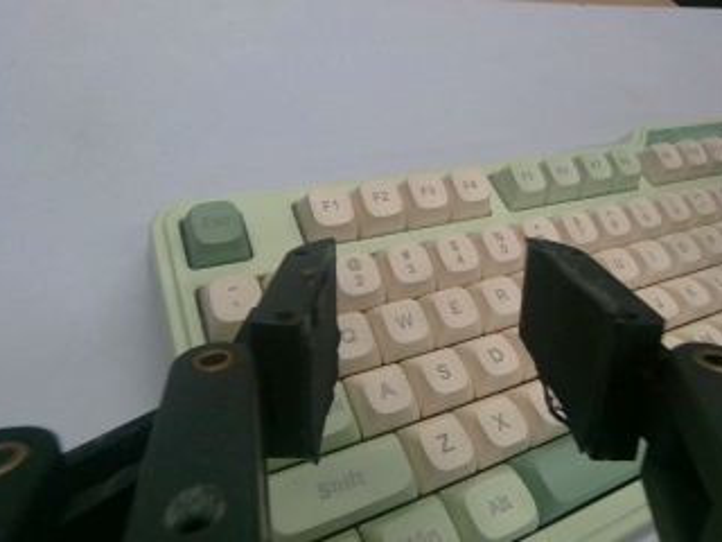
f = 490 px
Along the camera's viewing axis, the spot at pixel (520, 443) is thirteen centimetres out.
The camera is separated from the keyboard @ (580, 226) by nineteen centimetres.
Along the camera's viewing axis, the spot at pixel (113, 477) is seven centimetres out.
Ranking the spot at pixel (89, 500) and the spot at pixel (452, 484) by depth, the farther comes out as the spot at pixel (452, 484).
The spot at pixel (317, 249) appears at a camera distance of ten centimetres.
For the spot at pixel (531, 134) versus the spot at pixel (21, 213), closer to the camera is the spot at pixel (21, 213).
